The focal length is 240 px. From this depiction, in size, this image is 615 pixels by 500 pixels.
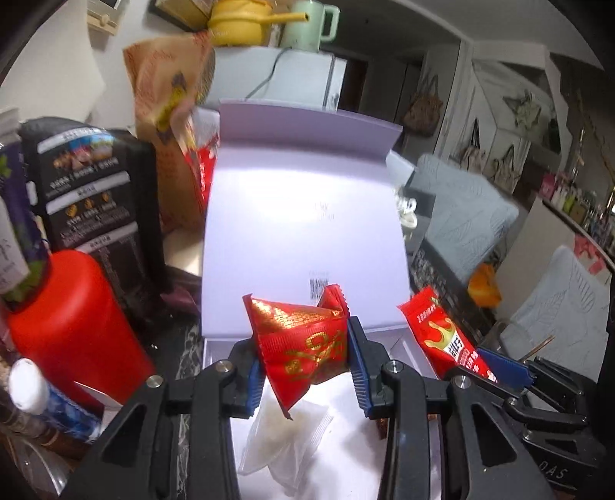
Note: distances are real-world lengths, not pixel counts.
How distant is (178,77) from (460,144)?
2.041 m

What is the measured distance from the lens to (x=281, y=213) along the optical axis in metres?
0.236

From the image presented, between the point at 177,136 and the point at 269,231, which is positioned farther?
the point at 269,231

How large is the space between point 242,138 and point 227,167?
45 millimetres

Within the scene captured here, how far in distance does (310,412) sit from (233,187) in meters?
0.242

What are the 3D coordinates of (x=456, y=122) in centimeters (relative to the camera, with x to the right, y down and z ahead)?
(117.3, -106.8, 132.6)

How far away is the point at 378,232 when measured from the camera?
259mm

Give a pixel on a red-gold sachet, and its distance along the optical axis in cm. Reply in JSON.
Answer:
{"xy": [303, 342], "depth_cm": 8.9}

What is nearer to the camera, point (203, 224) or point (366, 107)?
point (203, 224)

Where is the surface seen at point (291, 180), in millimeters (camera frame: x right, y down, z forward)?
(-16, -87, 249)

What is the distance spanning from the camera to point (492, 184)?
1627 mm

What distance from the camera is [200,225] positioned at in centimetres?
25.7

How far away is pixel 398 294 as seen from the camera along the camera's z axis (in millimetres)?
248

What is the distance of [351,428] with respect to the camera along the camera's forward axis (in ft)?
0.622

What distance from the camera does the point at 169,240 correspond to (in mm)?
252

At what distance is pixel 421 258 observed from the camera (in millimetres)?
478

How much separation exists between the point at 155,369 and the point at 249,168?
0.244m

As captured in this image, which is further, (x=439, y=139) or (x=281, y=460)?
(x=439, y=139)
